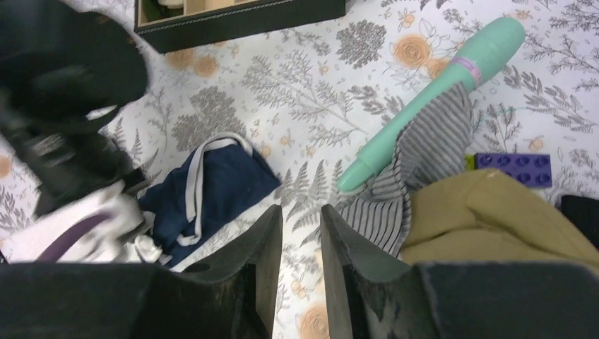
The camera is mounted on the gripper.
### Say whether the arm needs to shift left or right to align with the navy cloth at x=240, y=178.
left

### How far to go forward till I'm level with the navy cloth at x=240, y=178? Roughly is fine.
The navy cloth at x=240, y=178 is 0.13 meters ahead.

